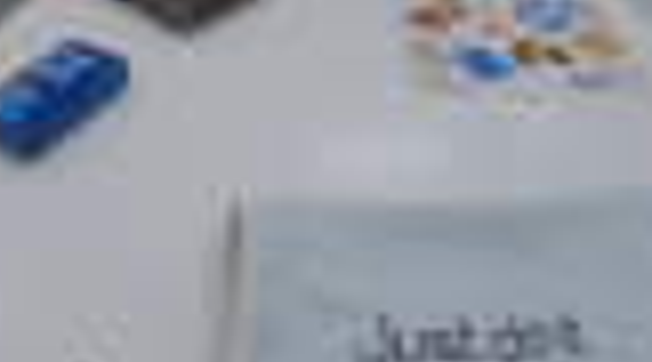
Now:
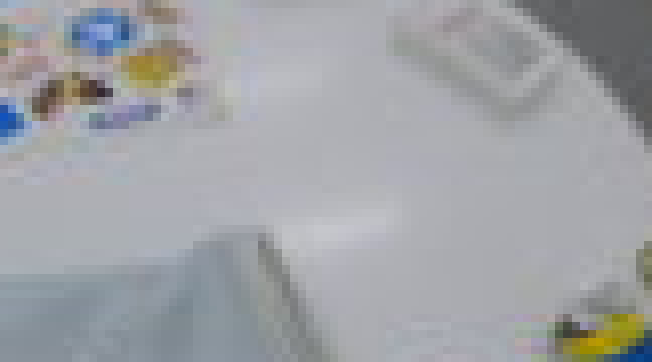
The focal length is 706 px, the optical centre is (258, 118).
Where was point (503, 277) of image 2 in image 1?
out of view
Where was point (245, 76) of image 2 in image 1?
out of view
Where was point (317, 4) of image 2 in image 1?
out of view
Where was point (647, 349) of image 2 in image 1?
out of view
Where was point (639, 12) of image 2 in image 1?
out of view
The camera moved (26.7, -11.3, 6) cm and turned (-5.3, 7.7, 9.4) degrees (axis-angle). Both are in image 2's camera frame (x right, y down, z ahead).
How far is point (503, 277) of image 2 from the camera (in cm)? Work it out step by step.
Match in image 1: out of view, so can't triangulate
Depth by eye ≈ 38.5 cm
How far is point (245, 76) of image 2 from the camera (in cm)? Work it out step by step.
Match in image 1: out of view, so can't triangulate
Depth by eye ≈ 50.1 cm
